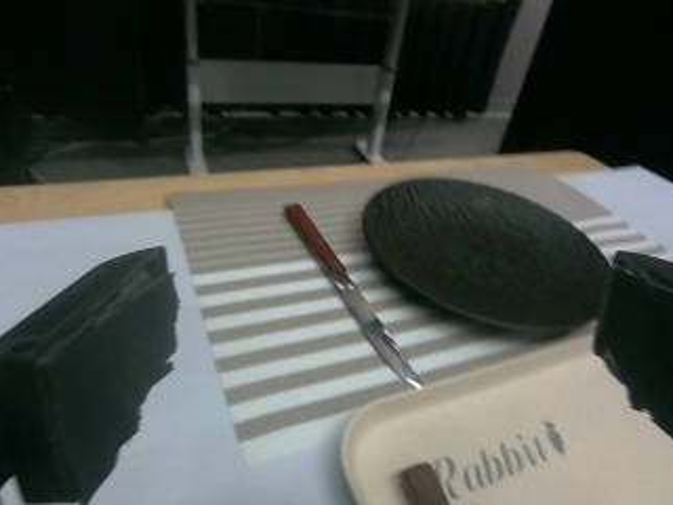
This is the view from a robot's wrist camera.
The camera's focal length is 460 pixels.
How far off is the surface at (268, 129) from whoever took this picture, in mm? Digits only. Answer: 2148
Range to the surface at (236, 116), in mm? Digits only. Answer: 2158
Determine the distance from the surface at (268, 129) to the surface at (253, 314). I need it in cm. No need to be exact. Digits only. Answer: 196
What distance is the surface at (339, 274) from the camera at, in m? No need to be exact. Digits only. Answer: 0.34
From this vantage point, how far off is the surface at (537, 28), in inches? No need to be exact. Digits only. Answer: 100
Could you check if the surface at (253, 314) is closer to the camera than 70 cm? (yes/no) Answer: Yes.
